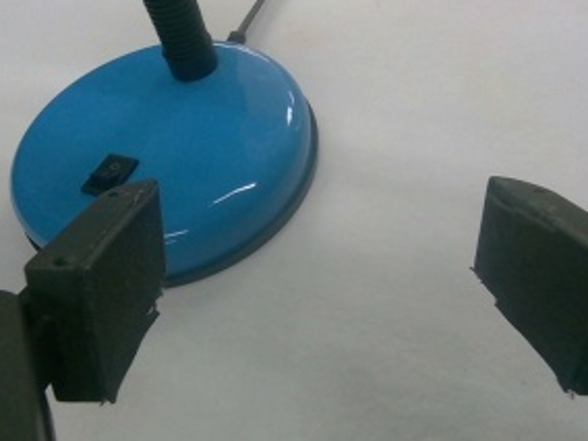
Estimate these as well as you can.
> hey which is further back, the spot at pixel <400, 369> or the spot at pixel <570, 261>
The spot at pixel <400, 369>
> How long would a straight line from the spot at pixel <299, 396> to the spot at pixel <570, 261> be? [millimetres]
Around 95 mm
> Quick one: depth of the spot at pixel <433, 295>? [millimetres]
Around 160 mm
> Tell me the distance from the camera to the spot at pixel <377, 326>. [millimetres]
Around 156 mm
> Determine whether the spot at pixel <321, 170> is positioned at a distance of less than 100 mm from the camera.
No
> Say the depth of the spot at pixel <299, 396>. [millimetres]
Around 145 mm
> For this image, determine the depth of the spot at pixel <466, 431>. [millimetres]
Around 134 mm
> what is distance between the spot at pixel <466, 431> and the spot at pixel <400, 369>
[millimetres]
Around 25 mm
